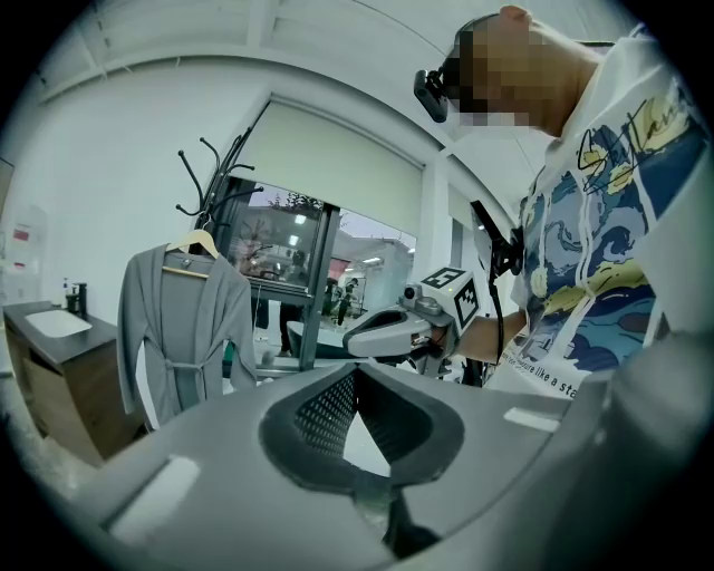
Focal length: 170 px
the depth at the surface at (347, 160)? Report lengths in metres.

Approximately 1.110m

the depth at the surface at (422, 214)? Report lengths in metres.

Approximately 1.412m

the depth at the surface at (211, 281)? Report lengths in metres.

Approximately 0.459m

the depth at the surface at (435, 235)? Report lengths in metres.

Approximately 1.311m

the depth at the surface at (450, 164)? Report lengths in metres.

Approximately 1.417m

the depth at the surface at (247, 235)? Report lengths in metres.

Approximately 0.983m

